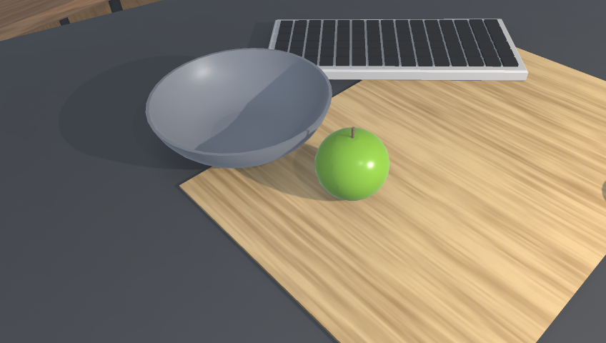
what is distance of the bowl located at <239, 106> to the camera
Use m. 0.518 m
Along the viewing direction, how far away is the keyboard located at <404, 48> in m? 0.570 m
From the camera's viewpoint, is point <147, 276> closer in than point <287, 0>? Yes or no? yes
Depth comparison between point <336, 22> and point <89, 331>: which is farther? point <336, 22>
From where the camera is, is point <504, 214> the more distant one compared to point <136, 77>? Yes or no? no
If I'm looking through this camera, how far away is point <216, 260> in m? 0.380 m
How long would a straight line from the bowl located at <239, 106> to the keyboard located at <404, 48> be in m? 0.212 m
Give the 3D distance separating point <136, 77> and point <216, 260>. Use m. 0.309 m
